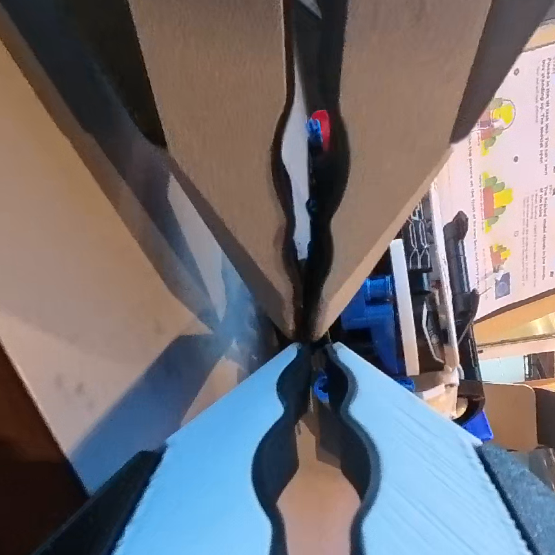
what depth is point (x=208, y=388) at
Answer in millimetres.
Roughly 144 millimetres.
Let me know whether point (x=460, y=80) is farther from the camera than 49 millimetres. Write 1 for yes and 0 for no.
1
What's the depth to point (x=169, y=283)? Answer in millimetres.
I'd say 138 millimetres.
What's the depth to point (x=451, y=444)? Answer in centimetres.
9.0 centimetres.
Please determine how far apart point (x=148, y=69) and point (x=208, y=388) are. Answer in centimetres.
Around 7.8 centimetres, point to point.
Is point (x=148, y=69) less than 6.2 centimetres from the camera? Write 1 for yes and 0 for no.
0
